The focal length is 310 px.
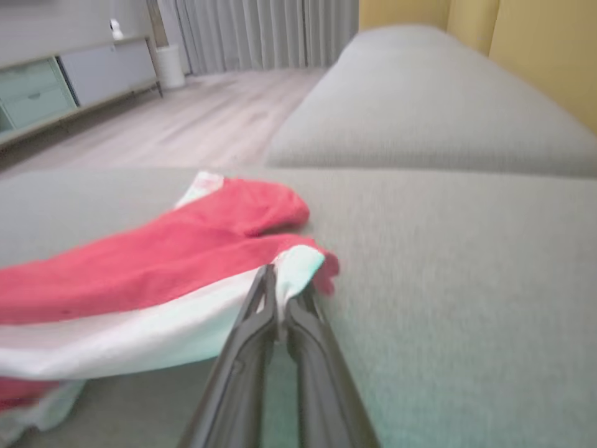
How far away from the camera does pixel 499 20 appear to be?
117.0cm

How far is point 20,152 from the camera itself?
187.6 cm

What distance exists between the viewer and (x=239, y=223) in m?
0.214

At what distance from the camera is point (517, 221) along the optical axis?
24.5cm

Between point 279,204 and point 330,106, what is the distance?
46.9 centimetres

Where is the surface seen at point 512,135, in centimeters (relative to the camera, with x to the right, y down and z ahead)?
(31.7, -13.1, 48.1)

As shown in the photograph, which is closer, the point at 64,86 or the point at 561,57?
the point at 561,57

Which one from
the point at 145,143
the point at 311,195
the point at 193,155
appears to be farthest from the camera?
the point at 145,143

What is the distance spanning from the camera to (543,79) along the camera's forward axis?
77.2 centimetres

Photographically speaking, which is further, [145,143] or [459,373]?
[145,143]

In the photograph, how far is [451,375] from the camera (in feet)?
0.475

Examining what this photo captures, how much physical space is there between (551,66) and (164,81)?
3.122m

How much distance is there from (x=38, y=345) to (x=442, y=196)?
0.302 metres

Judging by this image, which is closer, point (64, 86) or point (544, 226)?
point (544, 226)

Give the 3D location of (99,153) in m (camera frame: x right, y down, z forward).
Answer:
(-1.133, -0.405, 1.699)

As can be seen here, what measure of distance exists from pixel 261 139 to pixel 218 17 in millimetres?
2618

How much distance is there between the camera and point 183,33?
3542 mm

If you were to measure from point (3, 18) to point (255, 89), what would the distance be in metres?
1.724

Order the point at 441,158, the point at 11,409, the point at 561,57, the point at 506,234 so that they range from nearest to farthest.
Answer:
the point at 11,409
the point at 506,234
the point at 441,158
the point at 561,57

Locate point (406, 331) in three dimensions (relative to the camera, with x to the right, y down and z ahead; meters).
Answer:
(0.058, 0.058, 0.165)

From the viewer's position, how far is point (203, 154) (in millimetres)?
1513

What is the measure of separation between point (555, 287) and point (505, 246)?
0.041m

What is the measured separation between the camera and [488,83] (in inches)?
26.73
